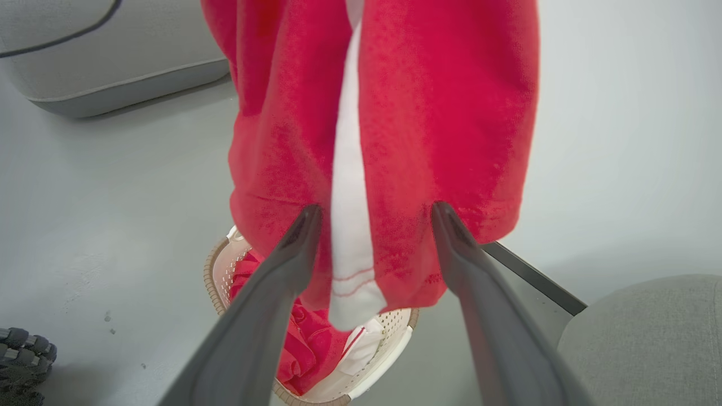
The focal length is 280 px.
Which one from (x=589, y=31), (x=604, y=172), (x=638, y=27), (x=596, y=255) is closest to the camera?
(x=638, y=27)

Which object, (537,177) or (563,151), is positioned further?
(537,177)

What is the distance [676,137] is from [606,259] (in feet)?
0.705

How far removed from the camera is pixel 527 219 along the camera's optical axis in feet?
1.746

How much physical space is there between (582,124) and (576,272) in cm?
26.8

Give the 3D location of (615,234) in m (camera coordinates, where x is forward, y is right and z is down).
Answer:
(0.434, 0.404, 0.057)

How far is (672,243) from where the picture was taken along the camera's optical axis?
15.07 inches

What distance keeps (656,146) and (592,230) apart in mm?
159

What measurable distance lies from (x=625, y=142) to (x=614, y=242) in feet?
0.539

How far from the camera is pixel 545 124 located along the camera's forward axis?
0.450m

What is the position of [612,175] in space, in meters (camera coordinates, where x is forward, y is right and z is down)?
(0.409, 0.375, -0.035)

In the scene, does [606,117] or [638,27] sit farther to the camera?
[606,117]

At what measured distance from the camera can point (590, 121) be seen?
404 mm

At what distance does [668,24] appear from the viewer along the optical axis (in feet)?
1.009

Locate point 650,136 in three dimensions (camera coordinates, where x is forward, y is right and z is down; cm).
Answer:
(35.9, 38.6, -8.4)

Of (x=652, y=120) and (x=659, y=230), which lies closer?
(x=652, y=120)

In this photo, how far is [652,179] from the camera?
374mm

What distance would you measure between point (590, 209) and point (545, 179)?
82 mm

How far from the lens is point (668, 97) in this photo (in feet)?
1.091

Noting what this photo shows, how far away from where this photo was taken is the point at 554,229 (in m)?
0.502

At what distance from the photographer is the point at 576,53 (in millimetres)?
386

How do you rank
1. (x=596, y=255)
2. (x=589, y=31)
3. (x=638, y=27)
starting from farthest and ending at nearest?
(x=596, y=255), (x=589, y=31), (x=638, y=27)

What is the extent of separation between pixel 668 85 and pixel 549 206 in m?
0.231
